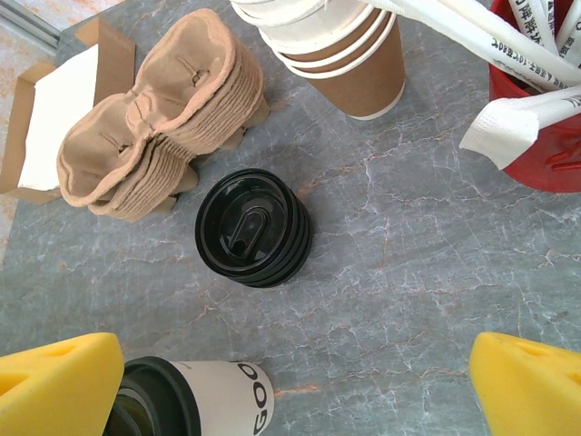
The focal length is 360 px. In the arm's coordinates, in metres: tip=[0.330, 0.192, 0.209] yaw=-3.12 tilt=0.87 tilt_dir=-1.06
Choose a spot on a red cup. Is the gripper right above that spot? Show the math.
Red cup: at (549, 167)
Spot straight below the gripper: (426, 329)
Error right in the image ≈ 0.081 m
Error up in the image ≈ 0.080 m
Image right, in the arm's axes = (cos(yaw), sin(yaw)) = (cos(-3.12), sin(-3.12)) = (-1.000, -0.022)
Image up, in the arm's axes = (-sin(yaw), cos(yaw)) = (0.022, -1.000)
Move = error right × image right + error up × image up = 0.081 × (-1.000, -0.022) + 0.080 × (0.022, -1.000) = (-0.079, -0.082) m
New position = tip + move = (0.330, 0.192) + (-0.079, -0.082) = (0.251, 0.110) m
Length of the move = √((-0.079)² + (-0.082)²) = 0.114 m
Lined up (within 0.02 m)? 0.114 ≥ 0.02, so no
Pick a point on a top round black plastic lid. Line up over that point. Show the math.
Top round black plastic lid: at (242, 226)
Spot straight below the gripper: (426, 329)
Error right in the image ≈ -0.130 m
Error up in the image ≈ 0.082 m
Image right, in the arm's axes = (cos(yaw), sin(yaw)) = (cos(-3.12), sin(-3.12)) = (-1.000, -0.022)
Image up, in the arm's axes = (-sin(yaw), cos(yaw)) = (0.022, -1.000)
Move = error right × image right + error up × image up = -0.130 × (-1.000, -0.022) + 0.082 × (0.022, -1.000) = (0.132, -0.079) m
New position = tip + move = (0.330, 0.192) + (0.132, -0.079) = (0.462, 0.113) m
Length of the move = √(0.132² + (-0.079)²) = 0.154 m
Lined up already (within 0.02 m)? 0.154 ≥ 0.02, so no
